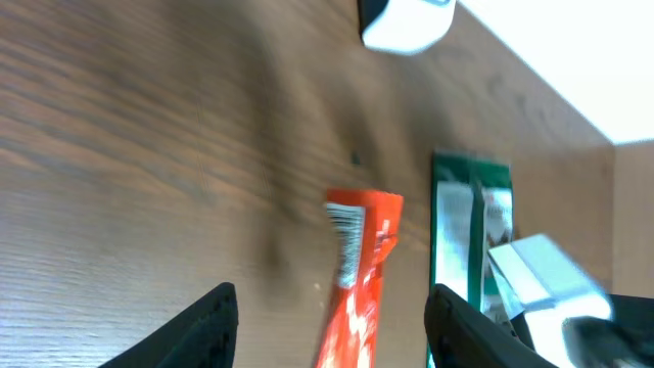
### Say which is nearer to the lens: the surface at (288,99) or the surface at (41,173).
surface at (41,173)

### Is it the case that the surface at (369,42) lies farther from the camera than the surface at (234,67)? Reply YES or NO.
YES

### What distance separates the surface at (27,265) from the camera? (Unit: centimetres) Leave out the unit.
19.3

